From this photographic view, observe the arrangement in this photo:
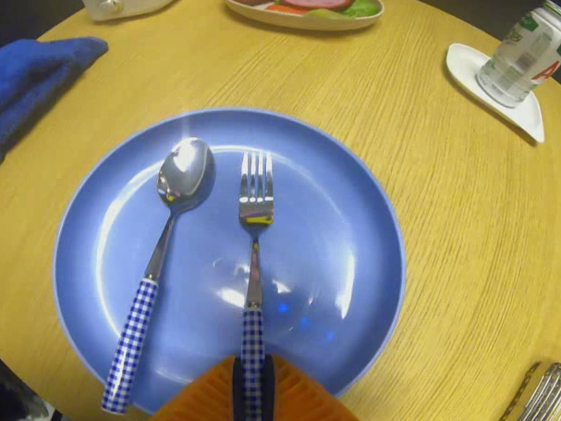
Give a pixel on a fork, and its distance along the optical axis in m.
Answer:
(255, 240), 0.181 m

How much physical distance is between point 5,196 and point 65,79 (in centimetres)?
14.8

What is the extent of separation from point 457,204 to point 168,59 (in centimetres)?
30.6

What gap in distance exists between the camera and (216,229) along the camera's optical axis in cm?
18.5

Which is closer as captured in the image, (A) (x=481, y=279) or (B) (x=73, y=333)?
(B) (x=73, y=333)

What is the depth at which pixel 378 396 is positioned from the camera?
15.2 centimetres

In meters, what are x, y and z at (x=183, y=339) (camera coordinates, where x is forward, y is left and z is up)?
(0.158, 0.057, -0.087)

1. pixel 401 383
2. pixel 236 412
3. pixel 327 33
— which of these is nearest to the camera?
pixel 236 412

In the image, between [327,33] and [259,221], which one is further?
[327,33]

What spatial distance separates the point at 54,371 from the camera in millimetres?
142

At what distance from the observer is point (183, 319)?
163 mm

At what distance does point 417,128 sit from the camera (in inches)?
9.28

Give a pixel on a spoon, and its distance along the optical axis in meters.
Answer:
(156, 256), 0.166 meters

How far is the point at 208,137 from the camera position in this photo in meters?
0.198

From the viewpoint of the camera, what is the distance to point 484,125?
0.813 ft

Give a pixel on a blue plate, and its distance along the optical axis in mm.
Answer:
(341, 249), 182 mm

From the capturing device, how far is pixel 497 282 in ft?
0.606

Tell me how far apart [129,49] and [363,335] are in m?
0.388

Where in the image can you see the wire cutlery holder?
[558,405]

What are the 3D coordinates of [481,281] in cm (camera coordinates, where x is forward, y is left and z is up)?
(18.5, -15.2, -5.5)

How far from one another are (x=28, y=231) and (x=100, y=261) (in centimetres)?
9.2

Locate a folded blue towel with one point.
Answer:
[8,96]

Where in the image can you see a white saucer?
(529,119)
